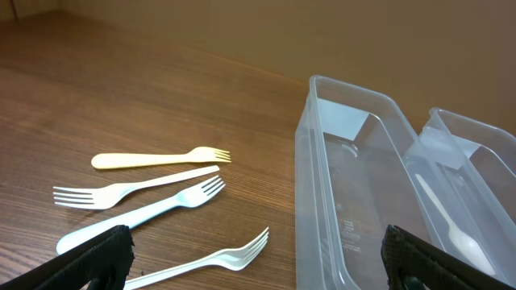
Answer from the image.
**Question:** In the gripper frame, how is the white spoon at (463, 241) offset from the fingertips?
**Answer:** right: 19.2 cm, then down: 11.4 cm, then forward: 10.8 cm

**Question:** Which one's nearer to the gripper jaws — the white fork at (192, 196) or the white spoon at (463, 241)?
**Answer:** the white fork

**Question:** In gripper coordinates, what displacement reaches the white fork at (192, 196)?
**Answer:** left: 7.2 cm, then down: 10.4 cm, then forward: 16.1 cm

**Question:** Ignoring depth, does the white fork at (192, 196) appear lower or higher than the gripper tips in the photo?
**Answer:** higher

